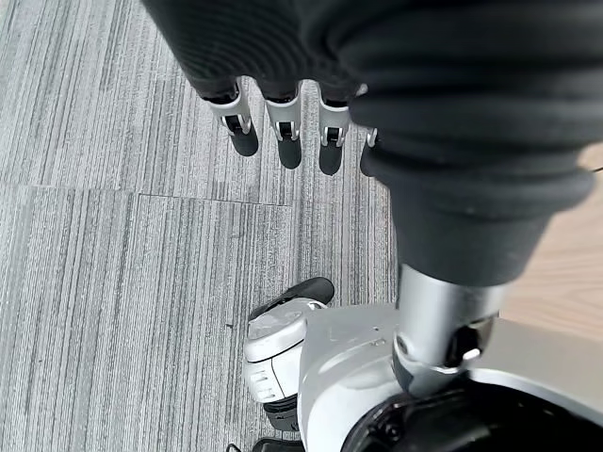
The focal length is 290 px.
Operator: When you look at this picture and think about how far things are from the camera, which would you say is nearer, the point at (x=204, y=266) or the point at (x=497, y=323)?
Robot: point at (x=497, y=323)
Operator: When you look at this picture and think about how far things are from the camera, which would you say is nearer, the point at (x=338, y=237) or the point at (x=434, y=79)?
Robot: point at (x=434, y=79)
Operator: how far away is the point at (x=338, y=237) from the point at (x=204, y=266)
Answer in centimeters. Just the number.
Robot: 28.6
Operator: Distance of the point at (x=144, y=298) relative to the point at (x=329, y=287), in centimeters? Just the number.
Robot: 36.0
